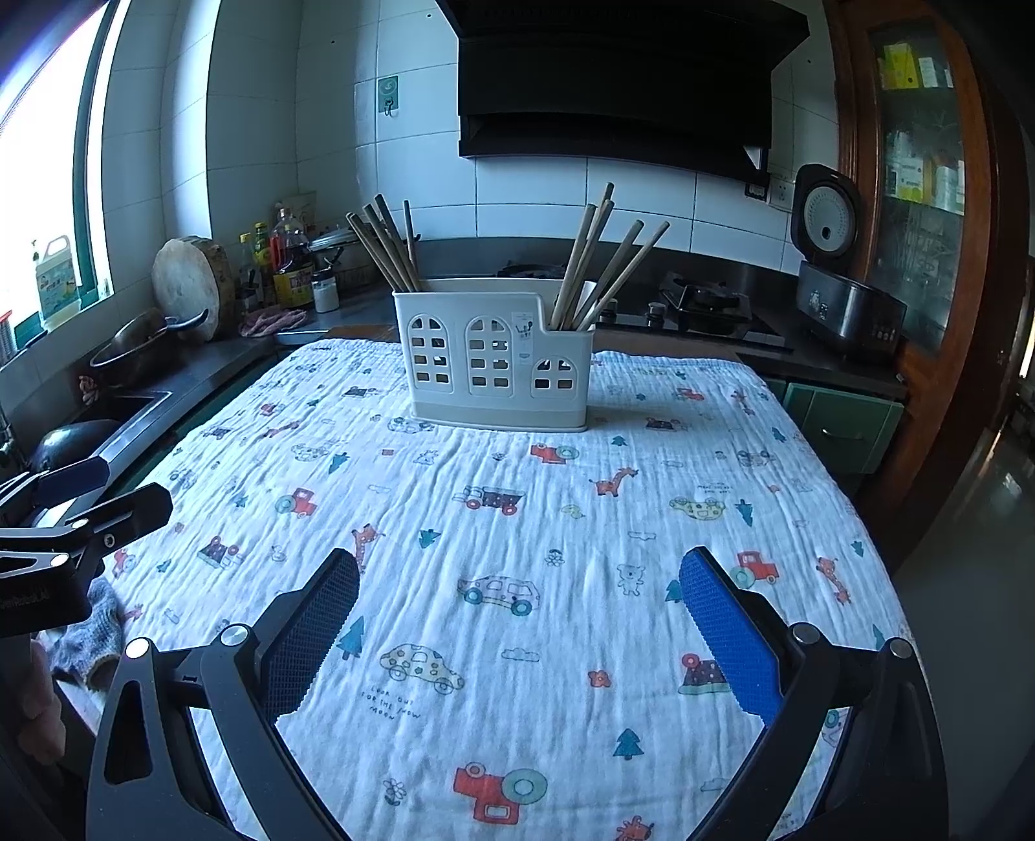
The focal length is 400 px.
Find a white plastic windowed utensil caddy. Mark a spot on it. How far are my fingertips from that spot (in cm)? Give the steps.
Where the fingertips would meet: at (519, 550), depth ~ 12.9 cm
White plastic windowed utensil caddy: at (483, 357), depth ~ 37.3 cm
Forward = object depth - fingertip depth = 37.3 - 12.9 = 24.4 cm
Right of the fingertips ~ -3.2 cm
Down from the fingertips ~ -11.5 cm
Straight-line distance = sqrt(forward**2 + right**2 + down**2) = sqrt(24.4**2 + (-3.2)**2 + (-11.5)**2) = 27.2 cm
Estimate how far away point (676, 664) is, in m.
0.197
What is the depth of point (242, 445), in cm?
38.6
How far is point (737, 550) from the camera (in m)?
0.266
